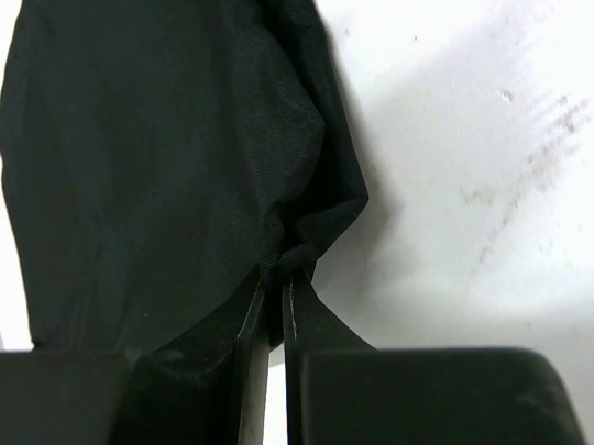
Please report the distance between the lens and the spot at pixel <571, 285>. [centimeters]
11.7cm, roughly.
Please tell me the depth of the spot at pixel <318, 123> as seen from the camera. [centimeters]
That's 15.6cm.
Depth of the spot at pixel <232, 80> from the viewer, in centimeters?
18.6cm, roughly.
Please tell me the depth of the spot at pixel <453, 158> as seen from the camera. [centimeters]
13.6cm, roughly.
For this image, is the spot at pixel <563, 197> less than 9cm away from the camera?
no
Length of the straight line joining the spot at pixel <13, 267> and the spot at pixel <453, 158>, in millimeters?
Best guess: 623mm.
